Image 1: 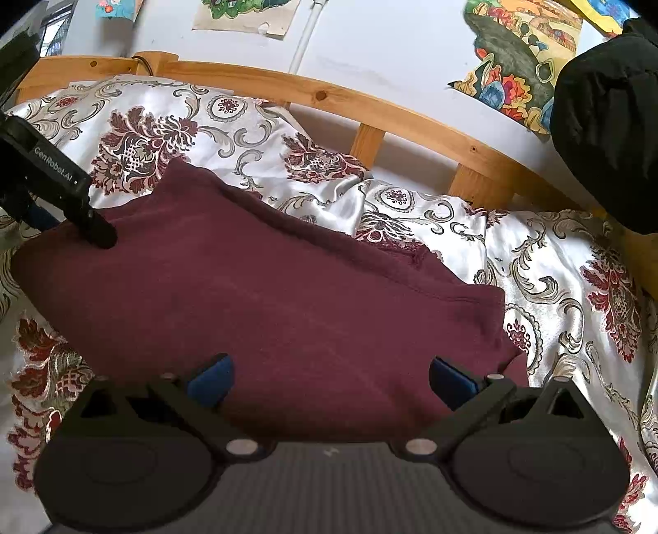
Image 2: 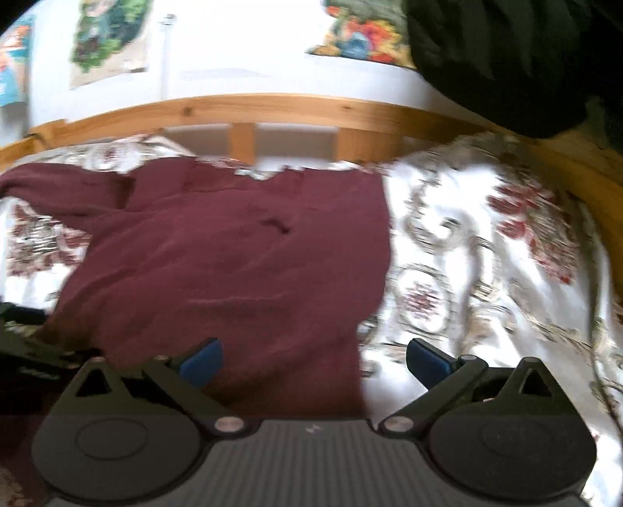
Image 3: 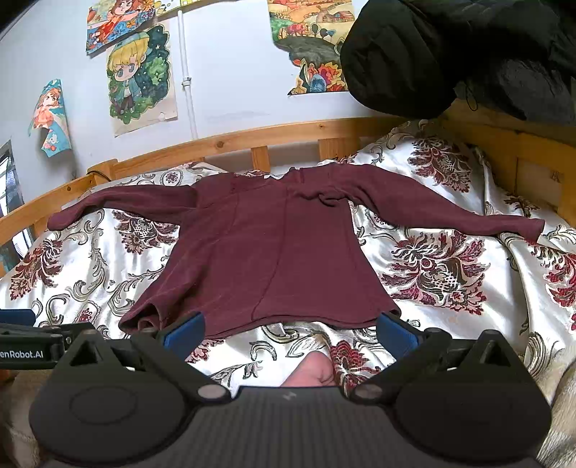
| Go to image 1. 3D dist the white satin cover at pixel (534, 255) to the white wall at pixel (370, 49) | 483 millimeters. |
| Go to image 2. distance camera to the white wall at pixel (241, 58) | 437 millimeters. |
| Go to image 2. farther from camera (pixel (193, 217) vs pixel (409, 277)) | Pixel (193, 217). |
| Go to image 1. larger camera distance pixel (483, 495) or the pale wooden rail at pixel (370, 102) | The pale wooden rail at pixel (370, 102). |
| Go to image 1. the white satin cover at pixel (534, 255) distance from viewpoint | 346 millimeters. |
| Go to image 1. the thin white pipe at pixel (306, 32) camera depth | 465 millimeters. |
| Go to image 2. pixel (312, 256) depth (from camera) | 283 millimeters. |
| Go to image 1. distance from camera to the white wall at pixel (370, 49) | 464 millimeters. |
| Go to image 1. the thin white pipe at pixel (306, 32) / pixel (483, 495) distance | 705 millimeters. |
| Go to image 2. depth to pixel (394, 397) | 191 millimeters. |
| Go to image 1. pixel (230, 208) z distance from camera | 292 millimeters. |
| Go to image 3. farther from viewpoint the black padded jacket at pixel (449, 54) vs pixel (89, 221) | Pixel (89, 221). |
